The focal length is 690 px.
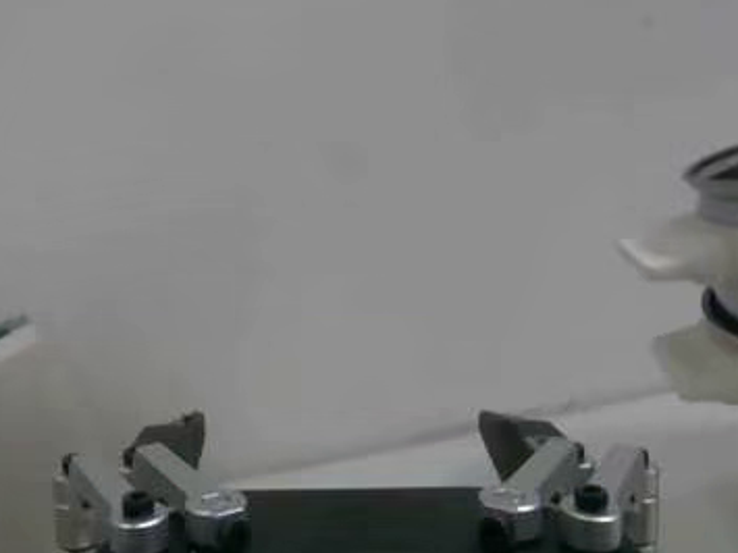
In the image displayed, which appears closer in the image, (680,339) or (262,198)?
(680,339)

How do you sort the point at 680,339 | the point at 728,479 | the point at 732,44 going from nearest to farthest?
1. the point at 680,339
2. the point at 728,479
3. the point at 732,44

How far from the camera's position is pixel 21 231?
66.5cm

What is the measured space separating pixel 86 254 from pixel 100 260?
0.017m

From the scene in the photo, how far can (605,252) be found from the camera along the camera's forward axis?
634mm

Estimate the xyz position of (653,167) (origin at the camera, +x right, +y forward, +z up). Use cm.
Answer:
(24.8, 61.9, 9.6)

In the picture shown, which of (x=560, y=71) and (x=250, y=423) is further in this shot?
(x=250, y=423)

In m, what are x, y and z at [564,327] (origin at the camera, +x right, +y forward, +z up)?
(0.178, 0.647, -0.047)

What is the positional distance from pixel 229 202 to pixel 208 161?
44 millimetres

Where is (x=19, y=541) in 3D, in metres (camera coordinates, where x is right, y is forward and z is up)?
(-0.383, 0.719, -0.291)

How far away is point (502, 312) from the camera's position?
0.649m

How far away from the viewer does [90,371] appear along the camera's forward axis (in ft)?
2.243

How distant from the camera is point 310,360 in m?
0.667

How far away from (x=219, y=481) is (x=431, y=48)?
46.9 centimetres

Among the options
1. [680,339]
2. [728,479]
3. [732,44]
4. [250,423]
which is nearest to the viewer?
[680,339]

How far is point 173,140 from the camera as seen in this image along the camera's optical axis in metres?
0.640

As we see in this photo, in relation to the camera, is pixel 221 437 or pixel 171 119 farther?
pixel 221 437

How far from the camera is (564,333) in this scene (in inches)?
25.52

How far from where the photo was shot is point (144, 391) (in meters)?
0.683

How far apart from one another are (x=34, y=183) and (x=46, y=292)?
11.0 centimetres

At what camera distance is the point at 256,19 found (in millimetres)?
617

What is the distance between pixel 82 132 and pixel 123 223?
9.8 cm

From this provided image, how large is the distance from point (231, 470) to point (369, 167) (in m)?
0.334
